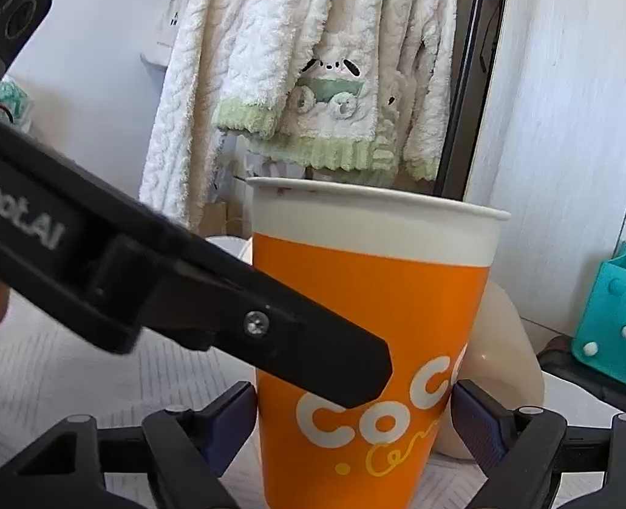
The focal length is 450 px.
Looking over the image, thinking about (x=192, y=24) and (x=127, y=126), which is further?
(x=127, y=126)

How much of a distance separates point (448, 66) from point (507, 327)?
2.659ft

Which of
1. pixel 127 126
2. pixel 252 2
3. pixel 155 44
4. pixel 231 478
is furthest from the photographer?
pixel 127 126

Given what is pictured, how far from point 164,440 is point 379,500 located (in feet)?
0.206

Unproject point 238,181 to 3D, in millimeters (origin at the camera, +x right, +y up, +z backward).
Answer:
(-263, 257, -1564)

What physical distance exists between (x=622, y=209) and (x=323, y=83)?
632 mm

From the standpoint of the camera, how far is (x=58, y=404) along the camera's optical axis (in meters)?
0.210

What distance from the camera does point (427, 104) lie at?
0.914 meters

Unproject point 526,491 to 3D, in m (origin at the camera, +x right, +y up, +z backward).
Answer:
(0.032, -0.036, -0.057)

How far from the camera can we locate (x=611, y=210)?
0.771 m

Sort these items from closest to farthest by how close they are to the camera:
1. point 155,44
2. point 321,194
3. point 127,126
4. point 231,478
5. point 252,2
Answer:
1. point 321,194
2. point 231,478
3. point 252,2
4. point 155,44
5. point 127,126

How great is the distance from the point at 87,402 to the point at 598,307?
2.461ft

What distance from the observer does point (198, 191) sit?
0.999m

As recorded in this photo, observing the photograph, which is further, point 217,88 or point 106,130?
point 106,130

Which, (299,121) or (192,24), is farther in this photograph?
(192,24)

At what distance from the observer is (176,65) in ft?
2.856

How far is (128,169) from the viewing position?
1.428m

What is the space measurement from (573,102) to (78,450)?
38.57 inches

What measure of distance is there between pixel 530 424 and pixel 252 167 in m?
1.352

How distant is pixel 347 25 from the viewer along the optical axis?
28.03 inches

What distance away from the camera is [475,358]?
20.8 cm

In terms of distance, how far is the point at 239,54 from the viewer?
0.699 meters

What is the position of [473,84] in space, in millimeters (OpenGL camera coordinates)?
(416, 459, -1094)
